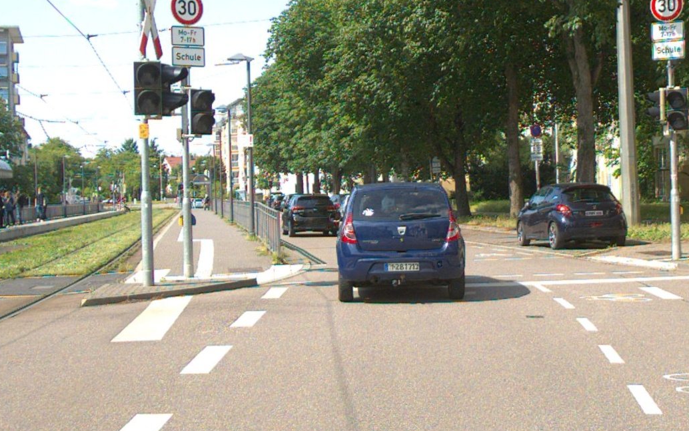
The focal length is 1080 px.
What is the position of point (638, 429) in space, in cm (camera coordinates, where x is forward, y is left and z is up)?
(684, -188, -130)

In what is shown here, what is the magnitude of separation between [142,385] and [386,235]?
5.51 meters

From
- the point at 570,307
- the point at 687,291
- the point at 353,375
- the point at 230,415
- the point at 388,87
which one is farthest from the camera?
the point at 388,87

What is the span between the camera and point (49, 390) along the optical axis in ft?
27.9

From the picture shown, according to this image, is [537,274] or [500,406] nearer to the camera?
[500,406]

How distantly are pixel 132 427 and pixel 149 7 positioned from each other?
31.8ft

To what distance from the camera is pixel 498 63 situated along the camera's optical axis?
122ft

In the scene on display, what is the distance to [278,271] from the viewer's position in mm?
19506

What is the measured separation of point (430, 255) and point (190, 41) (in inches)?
279

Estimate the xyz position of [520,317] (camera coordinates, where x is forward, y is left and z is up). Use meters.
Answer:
(12.29, -2.02, -1.11)

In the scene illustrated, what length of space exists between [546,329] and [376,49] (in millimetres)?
27768

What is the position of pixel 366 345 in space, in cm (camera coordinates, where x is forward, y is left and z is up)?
(1054, -22, -120)

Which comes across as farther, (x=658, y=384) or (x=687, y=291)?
(x=687, y=291)

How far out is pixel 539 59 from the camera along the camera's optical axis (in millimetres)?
38278

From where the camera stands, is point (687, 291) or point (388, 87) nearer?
point (687, 291)

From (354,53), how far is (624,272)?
22.6 m

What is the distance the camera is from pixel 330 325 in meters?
11.9

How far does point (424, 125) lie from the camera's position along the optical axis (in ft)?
159

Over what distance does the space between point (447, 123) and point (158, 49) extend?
32798mm

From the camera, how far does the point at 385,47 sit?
108 feet

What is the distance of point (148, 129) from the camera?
15.8 metres

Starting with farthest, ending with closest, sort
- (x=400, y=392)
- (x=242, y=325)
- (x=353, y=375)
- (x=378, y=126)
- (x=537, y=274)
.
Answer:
(x=378, y=126)
(x=537, y=274)
(x=242, y=325)
(x=353, y=375)
(x=400, y=392)

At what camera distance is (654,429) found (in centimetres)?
683
